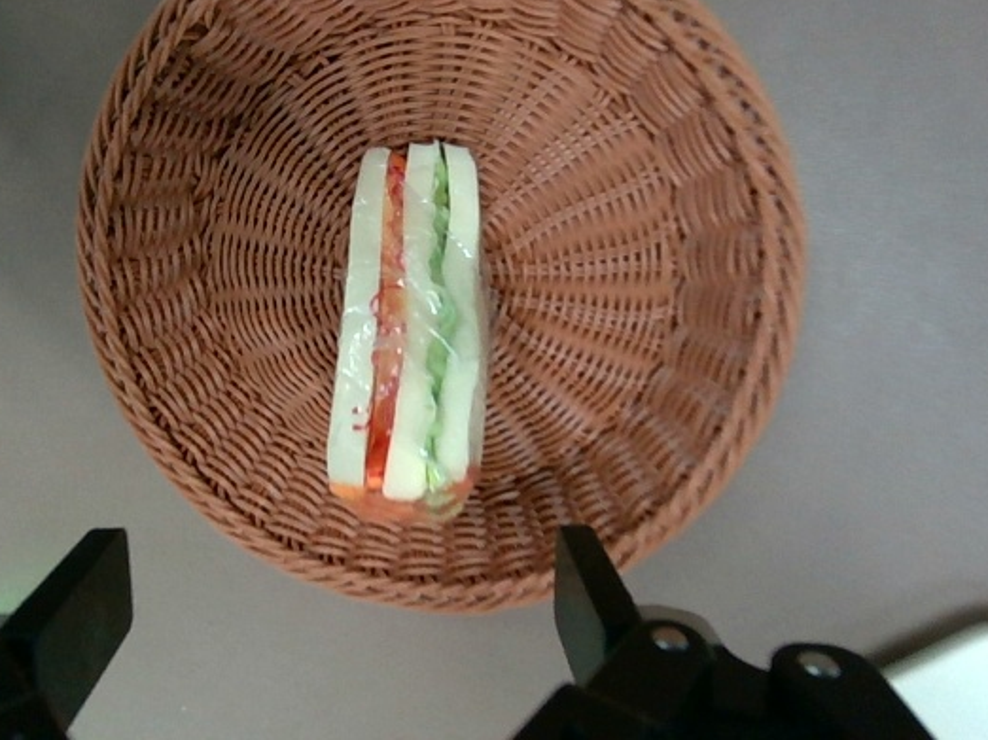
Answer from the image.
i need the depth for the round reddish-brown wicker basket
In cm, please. 31.9 cm
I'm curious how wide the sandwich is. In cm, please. 5.1 cm
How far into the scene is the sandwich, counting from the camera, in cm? 25.2 cm
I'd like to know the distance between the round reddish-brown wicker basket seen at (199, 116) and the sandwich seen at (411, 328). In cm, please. 14.5 cm
